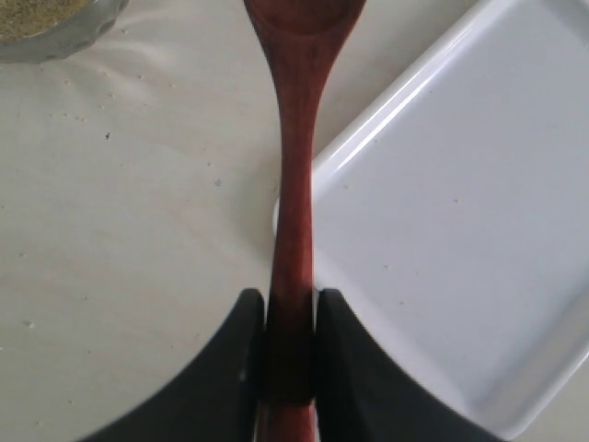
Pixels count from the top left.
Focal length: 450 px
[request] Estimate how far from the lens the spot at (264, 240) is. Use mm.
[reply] 284mm
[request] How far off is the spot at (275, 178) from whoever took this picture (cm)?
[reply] 29.0cm
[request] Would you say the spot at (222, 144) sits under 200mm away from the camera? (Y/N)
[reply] N
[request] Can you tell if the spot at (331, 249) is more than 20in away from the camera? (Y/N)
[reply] N
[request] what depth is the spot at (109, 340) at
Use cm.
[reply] 27.3cm
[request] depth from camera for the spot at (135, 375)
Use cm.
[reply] 27.0cm
